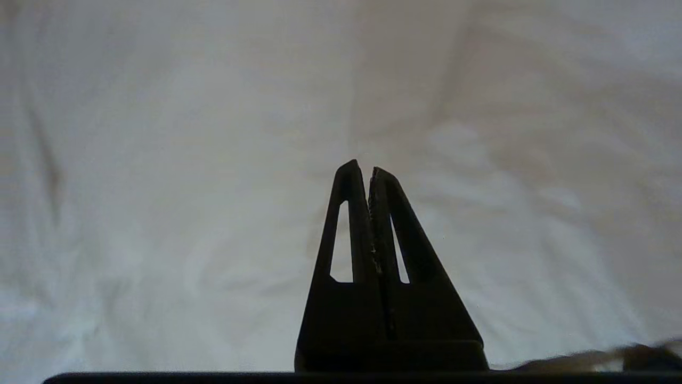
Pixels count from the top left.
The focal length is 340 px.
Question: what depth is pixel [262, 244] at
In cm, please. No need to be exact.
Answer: Its depth is about 32 centimetres.

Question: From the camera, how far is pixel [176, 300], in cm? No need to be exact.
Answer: Looks like 37 centimetres.

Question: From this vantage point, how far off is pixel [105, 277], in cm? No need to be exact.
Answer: Pixel [105, 277] sits about 41 centimetres away.

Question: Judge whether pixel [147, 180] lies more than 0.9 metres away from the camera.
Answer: no

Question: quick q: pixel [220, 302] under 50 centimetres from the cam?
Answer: yes

